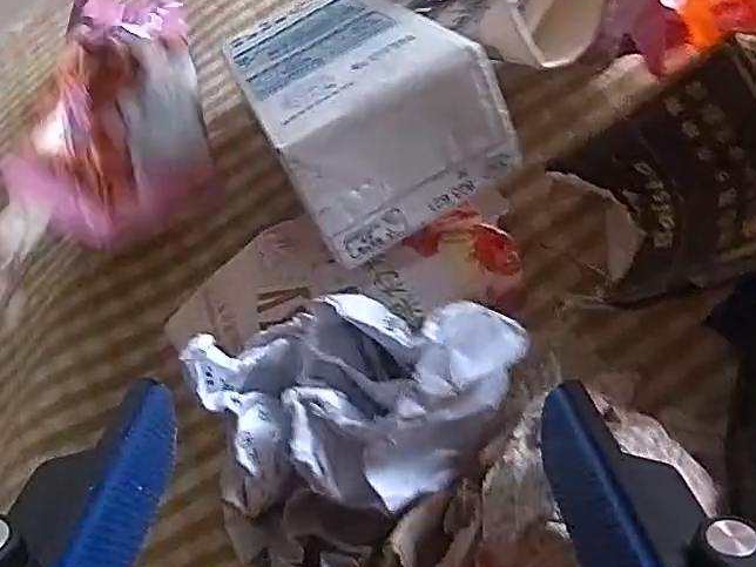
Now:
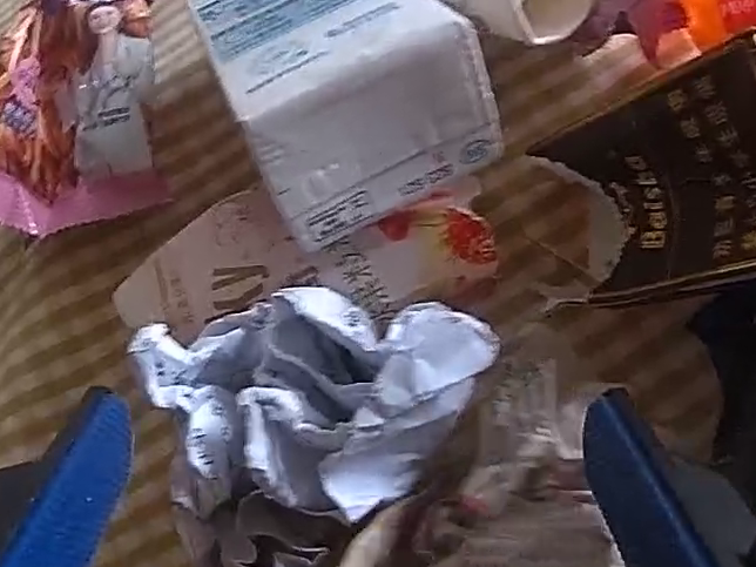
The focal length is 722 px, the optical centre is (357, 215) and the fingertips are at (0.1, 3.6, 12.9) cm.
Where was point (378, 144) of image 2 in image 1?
[405, 163]
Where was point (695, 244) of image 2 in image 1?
[701, 239]
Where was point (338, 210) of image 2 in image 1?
[373, 228]
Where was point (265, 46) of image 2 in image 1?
[296, 83]
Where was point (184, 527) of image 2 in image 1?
[234, 530]
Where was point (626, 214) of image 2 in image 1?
[637, 217]
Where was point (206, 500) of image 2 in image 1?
[254, 499]
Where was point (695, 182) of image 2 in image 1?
[699, 182]
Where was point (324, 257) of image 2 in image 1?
[362, 275]
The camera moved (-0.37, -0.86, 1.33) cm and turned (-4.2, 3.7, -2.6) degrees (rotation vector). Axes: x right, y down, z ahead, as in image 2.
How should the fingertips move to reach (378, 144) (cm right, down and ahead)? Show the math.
Match in image 1: (405, 163)
Lens distortion: small
Without the rotation = (405, 163) rotated by (4.2, -3.7, 2.6) degrees = (362, 111)
Disparity in y = 111 - 144 = -33 px
Pixels from centre = 111 - 215 = -104 px
Depth = (focal length * move down - pixels from centre * move ahead) / disparity = (722 * (-0.86) - (-104) * 1.33) / (-33) = (-620.92 - (-138.32)) / (-33) = -482.6 / (-33) = 14.6 cm
Right of the camera = (x - centre x) * depth / focal length = (378 - 357) * 14.6 / 722 = 0.4 cm
Down from the camera = (y - centre y) * depth / focal length = (144 - 215) * 14.6 / 722 = -1.4 cm
From the fingertips = (right, down, depth) - fingertips = (0.4, -1.4, 14.6) - (0.1, 3.6, 12.9) = (0.3, -5.0, 1.7) cm
Between the fingers? no
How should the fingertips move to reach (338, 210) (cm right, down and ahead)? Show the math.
Match in image 1: (373, 228)
Lens distortion: small
Without the rotation = (373, 228) rotated by (4.2, -3.7, 2.6) degrees = (327, 175)
Disparity in y = 175 - 210 = -35 px
Pixels from centre = 175 - 215 = -40 px
Depth = (focal length * move down - pixels from centre * move ahead) / disparity = (722 * (-0.86) - (-40) * 1.33) / (-35) = (-620.92 - (-53.2)) / (-35) = -567.72 / (-35) = 16.2 cm
Right of the camera = (x - centre x) * depth / focal length = (338 - 357) * 16.2 / 722 = -0.4 cm
Down from the camera = (y - centre y) * depth / focal length = (210 - 215) * 16.2 / 722 = -0.1 cm
From the fingertips = (right, down, depth) - fingertips = (-0.4, -0.1, 16.2) - (0.1, 3.6, 12.9) = (-0.5, -3.7, 3.3) cm
Between the fingers? no
